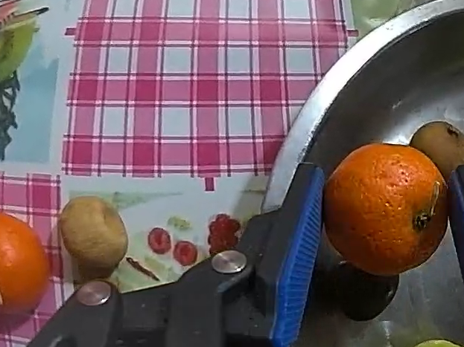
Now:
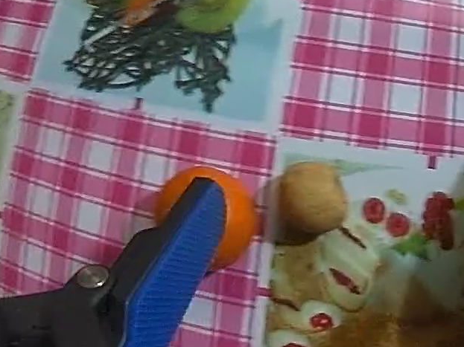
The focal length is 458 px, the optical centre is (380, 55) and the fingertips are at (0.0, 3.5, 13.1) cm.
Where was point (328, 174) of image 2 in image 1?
[98, 207]
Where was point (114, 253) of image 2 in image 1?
out of view
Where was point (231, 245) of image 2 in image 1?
[22, 288]
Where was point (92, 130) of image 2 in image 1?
out of view
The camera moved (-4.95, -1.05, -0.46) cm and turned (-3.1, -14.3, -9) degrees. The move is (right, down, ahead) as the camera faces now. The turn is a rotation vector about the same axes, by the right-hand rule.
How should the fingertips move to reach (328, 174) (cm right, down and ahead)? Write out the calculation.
In image 1: (98, 207)
Lens distortion: too large to triangulate
Estimated depth ≈ 15.4 cm
Right of the camera = (x − centre x) × depth / focal length = (328 − 380) × 15.4 / 458 = -1.7 cm
Down from the camera = (y − centre y) × depth / focal length = (174 − 55) × 15.4 / 458 = 4.0 cm
Offset = (right, down, depth) − fingertips = (-1.7, 4.0, 15.4) − (0.0, 3.5, 13.1) = (-1.7, 0.5, 2.3) cm
Between the fingers? no
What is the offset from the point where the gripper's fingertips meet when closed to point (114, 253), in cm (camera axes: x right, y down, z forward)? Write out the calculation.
In image 1: out of view, so can't triangulate
Estimated depth ≈ 14.8 cm
Right of the camera ≈ -10.7 cm
Down from the camera ≈ 7.9 cm
Offset = (right, down, depth) − fingertips = (-10.7, 7.9, 14.8) − (0.0, 3.5, 13.1) = (-10.7, 4.4, 1.7) cm
Between the fingers? no
